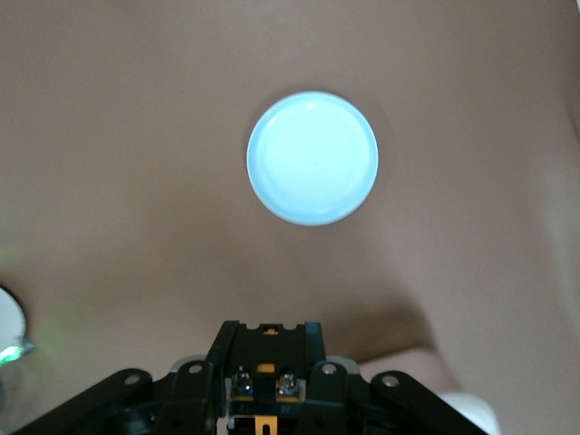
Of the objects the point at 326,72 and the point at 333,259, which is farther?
the point at 333,259

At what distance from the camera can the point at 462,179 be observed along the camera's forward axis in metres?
0.52

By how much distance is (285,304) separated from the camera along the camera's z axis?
1.944 feet

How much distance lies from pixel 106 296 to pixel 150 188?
21.4cm

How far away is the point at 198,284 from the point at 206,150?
0.725 ft

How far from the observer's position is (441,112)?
49.3 cm

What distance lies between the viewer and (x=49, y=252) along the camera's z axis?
576mm

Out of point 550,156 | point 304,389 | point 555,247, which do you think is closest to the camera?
point 304,389

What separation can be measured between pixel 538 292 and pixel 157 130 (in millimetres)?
654

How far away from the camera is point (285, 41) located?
1.547 ft

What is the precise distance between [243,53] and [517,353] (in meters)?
0.66

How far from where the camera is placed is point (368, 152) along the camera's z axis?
0.50 metres

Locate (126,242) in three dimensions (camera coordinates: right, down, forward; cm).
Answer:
(-27.0, 3.4, 56.7)

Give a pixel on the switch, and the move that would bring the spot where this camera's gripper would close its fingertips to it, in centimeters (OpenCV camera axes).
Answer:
(269, 366), offset (0.2, -1.1, -4.1)

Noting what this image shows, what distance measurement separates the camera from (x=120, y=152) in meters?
0.52

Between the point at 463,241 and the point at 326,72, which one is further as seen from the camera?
the point at 463,241

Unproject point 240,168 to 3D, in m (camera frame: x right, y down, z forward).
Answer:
(-0.078, -0.079, 0.525)

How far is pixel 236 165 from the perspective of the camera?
52.4 centimetres
